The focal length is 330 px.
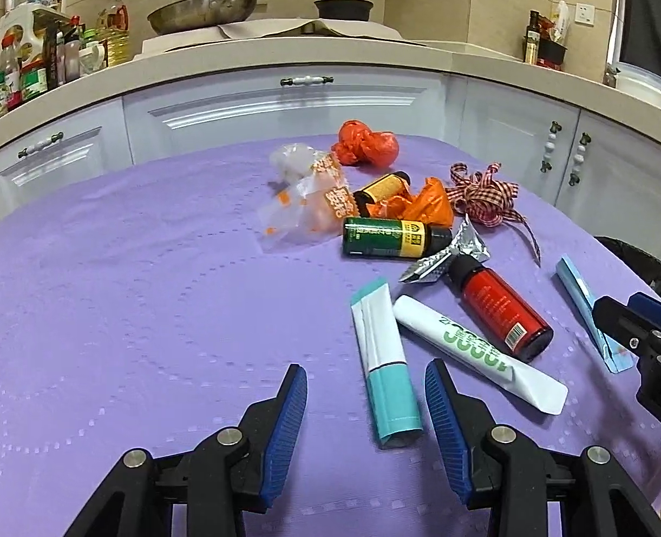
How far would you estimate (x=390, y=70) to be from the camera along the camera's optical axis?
27.69 inches

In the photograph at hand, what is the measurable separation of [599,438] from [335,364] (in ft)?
0.433

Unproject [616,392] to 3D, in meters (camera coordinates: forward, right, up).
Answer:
(0.116, 0.148, -0.063)

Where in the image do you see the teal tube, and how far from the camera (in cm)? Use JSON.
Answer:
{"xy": [385, 360], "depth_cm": 13.1}

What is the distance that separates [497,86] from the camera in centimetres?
64.4

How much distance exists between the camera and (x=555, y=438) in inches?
4.10

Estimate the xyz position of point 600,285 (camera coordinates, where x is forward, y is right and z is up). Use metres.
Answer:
(0.187, 0.200, -0.009)

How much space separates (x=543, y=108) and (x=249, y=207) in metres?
0.659

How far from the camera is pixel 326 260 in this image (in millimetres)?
211

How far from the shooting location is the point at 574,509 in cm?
4.6

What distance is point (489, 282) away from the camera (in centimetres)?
15.9

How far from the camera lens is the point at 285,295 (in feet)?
0.602

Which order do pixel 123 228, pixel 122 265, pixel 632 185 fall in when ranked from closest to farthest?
pixel 122 265
pixel 123 228
pixel 632 185

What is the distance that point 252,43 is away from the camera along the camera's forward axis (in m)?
0.545

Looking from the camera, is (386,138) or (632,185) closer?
(386,138)

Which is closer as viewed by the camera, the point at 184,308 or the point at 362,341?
the point at 362,341

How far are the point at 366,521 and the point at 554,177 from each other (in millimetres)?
737

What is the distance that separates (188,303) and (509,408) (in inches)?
6.87
